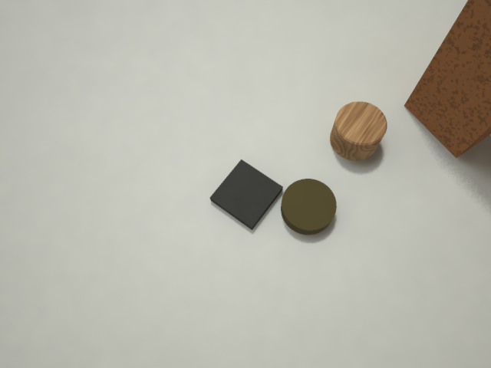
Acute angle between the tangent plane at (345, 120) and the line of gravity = 90 deg
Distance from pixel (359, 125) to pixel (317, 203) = 8cm
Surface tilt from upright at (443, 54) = 0 deg
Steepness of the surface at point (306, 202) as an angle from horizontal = 0 deg
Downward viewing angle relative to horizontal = 68 deg
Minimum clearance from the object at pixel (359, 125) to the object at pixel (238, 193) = 6cm
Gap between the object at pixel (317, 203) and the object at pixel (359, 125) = 4cm
